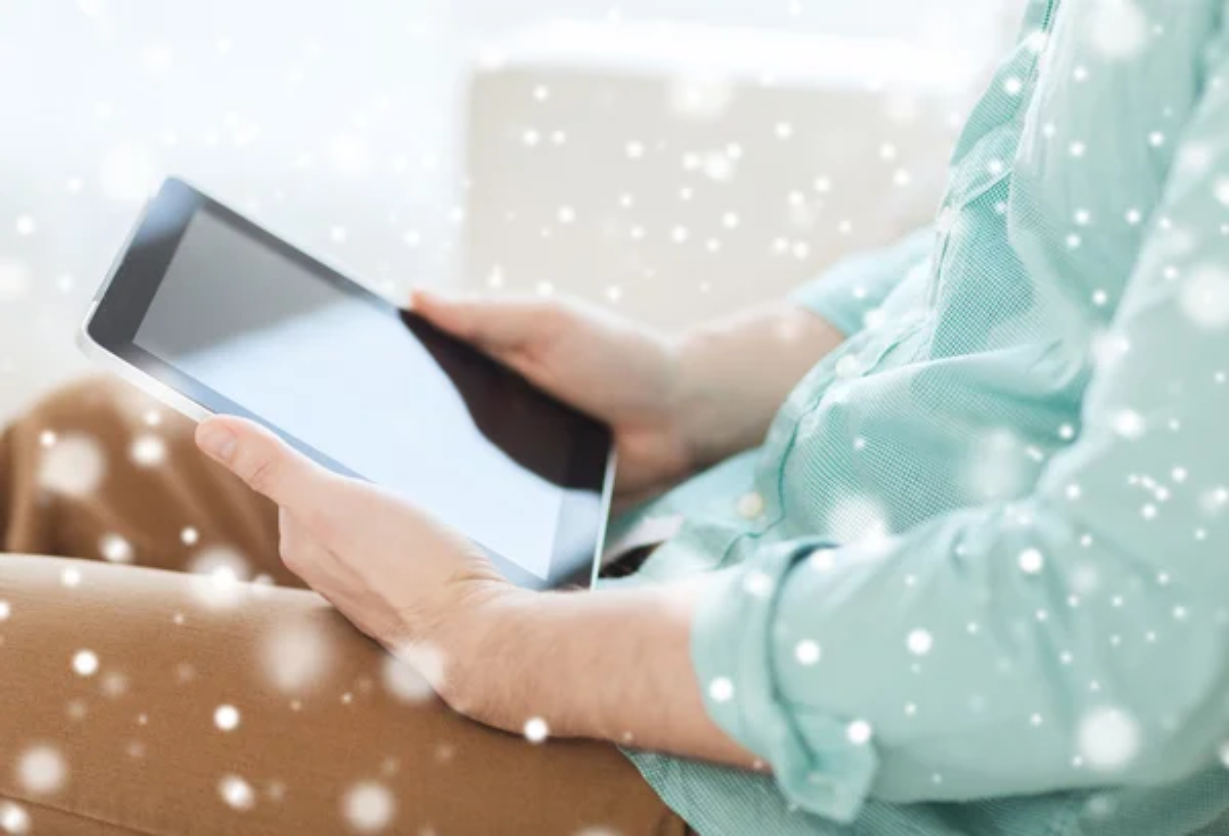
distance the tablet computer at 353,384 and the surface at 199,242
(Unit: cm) 8.7 cm
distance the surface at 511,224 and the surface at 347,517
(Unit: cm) 47.7 cm
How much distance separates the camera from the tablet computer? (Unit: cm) 82.1 cm
